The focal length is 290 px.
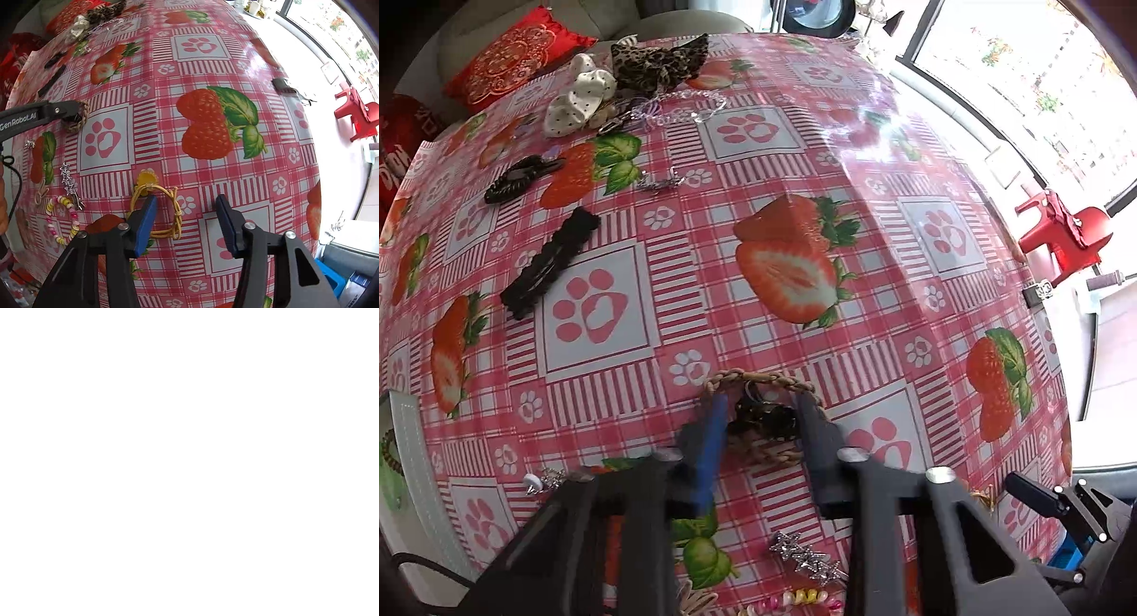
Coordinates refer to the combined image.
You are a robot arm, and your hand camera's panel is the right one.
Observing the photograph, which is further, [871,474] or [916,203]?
[916,203]

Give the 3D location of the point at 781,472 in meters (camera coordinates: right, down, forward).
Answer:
(0.009, 0.072, 0.129)

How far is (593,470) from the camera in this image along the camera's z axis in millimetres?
117

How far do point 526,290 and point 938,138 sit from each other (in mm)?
402

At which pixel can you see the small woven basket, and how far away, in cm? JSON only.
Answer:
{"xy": [758, 379], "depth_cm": 13.6}

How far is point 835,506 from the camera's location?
0.06m

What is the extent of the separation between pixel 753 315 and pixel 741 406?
47 millimetres

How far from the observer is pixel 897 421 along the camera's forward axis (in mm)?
142

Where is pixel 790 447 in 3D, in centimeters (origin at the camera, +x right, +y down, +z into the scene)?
(1.4, 6.0, 13.3)

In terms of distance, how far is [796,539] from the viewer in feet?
0.39

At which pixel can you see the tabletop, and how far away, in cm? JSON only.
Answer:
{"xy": [710, 265], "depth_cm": 15.6}

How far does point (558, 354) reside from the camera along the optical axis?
131mm

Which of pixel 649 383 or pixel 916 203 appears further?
pixel 916 203

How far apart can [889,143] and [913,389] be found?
8.53 inches

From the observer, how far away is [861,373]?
0.15 meters

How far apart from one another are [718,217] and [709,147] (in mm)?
68

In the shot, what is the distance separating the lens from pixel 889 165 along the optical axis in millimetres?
203

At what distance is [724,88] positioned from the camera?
0.21m

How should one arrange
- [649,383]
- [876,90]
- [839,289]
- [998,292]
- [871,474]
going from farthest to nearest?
1. [876,90]
2. [998,292]
3. [839,289]
4. [649,383]
5. [871,474]
